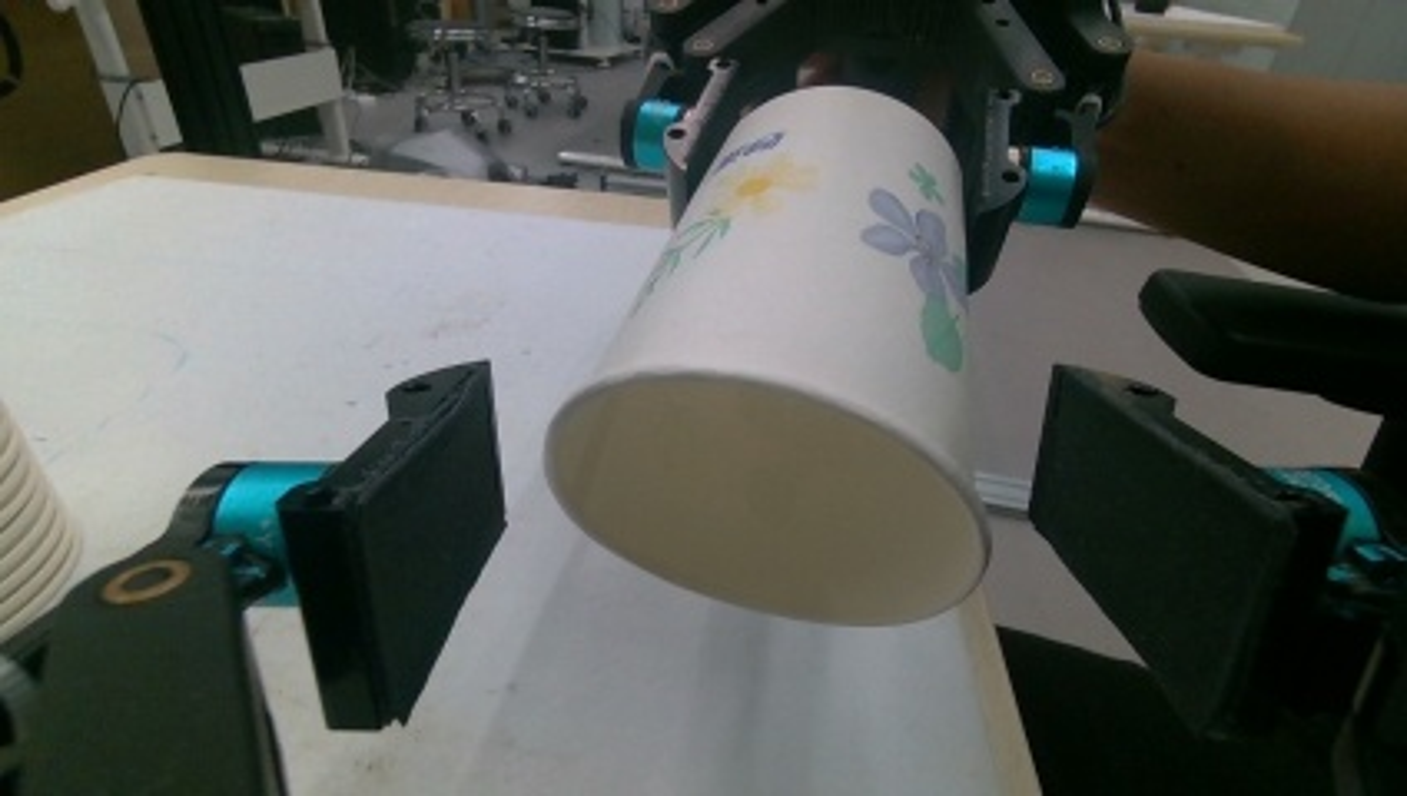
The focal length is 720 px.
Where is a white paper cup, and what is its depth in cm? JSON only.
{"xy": [778, 303], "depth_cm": 9.3}
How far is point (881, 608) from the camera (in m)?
0.106
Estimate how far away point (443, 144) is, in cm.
191.6
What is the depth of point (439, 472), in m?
0.085
